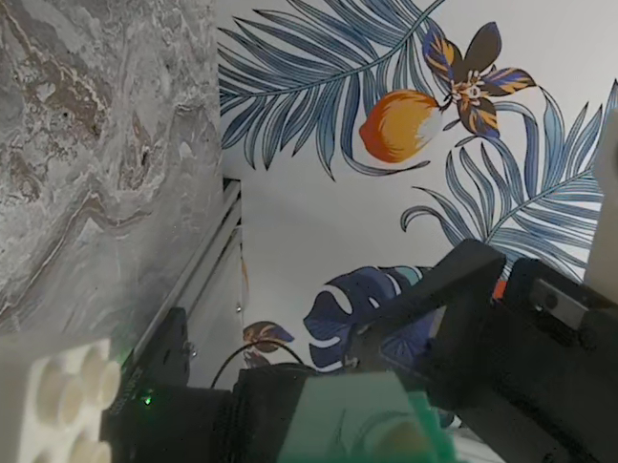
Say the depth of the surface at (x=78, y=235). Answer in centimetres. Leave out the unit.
38.6

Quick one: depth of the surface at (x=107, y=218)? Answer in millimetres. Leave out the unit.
418

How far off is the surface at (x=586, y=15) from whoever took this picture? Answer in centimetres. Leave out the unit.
59.1

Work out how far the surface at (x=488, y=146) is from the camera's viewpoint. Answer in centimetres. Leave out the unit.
66.2

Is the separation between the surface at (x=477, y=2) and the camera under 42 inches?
Yes.

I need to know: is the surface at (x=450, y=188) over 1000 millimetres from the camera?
No.

